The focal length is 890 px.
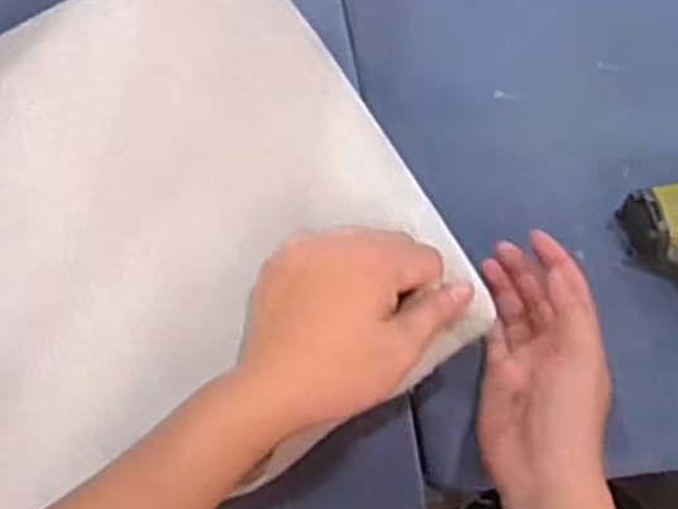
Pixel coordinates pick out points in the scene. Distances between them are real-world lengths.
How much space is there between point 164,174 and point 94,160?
0.051m

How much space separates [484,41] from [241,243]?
32.4 centimetres

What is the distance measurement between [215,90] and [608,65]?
350 millimetres

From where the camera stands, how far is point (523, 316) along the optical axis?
2.088 ft

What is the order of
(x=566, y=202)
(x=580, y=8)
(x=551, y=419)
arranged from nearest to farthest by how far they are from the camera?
(x=551, y=419), (x=566, y=202), (x=580, y=8)

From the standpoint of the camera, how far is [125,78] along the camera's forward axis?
0.608 m

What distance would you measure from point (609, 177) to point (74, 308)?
42.0 cm

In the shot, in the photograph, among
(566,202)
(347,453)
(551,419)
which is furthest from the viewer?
(566,202)

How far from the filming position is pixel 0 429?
1.722ft

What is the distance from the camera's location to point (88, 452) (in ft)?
1.719

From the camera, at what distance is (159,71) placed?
1.993 ft

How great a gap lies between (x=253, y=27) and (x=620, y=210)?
0.310m

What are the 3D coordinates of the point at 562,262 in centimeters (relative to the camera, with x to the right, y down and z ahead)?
(14.8, 0.5, 60.3)

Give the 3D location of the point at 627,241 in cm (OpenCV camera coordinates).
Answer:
(21.5, -1.0, 68.4)

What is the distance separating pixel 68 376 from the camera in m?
0.535

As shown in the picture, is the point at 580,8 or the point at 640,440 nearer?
the point at 640,440

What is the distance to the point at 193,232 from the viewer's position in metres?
0.561

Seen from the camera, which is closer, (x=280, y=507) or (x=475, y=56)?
(x=280, y=507)

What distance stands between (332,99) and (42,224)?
210mm

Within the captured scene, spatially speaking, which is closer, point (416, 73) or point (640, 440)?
point (640, 440)

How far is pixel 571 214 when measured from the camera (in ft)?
2.276

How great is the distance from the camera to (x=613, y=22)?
2.519ft

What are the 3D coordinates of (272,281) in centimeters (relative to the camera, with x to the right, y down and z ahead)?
(-3.7, 1.5, 48.6)
